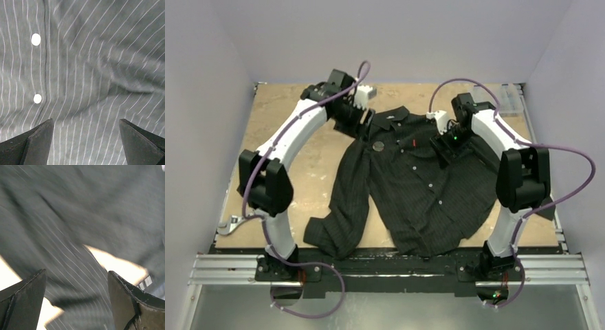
Seen from the wrist camera, the cloth @ column 112, row 51 is offset from the fingertips by 32 millimeters right.
To be level with the cloth @ column 112, row 51, the gripper must still advance 75 millimeters.
